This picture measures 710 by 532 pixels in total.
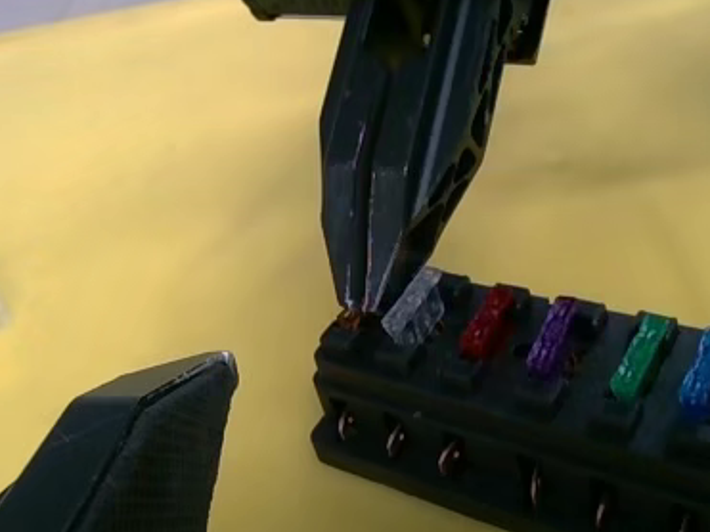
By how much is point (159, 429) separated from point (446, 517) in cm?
9.6

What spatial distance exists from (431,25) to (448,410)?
0.083 metres

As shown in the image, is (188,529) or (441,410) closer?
(188,529)

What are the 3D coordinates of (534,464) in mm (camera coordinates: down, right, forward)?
(39, 35, 143)

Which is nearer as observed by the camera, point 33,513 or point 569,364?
point 33,513

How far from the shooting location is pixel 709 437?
0.406ft

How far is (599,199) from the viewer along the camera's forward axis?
22.7 centimetres

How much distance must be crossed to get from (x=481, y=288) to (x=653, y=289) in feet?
0.192

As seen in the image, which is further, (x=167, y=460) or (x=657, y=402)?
(x=657, y=402)

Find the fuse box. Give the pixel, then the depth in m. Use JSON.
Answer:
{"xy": [548, 435], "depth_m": 0.137}

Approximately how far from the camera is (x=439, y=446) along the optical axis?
157 millimetres

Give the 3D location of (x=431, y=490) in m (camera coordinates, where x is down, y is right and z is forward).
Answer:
(0.048, 0.016, 0.156)

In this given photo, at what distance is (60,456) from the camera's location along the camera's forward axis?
0.232 feet

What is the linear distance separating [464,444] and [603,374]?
3.2 cm

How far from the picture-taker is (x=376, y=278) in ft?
0.524

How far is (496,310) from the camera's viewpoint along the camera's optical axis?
154mm

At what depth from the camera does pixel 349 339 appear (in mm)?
162

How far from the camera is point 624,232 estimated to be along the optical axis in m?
0.214
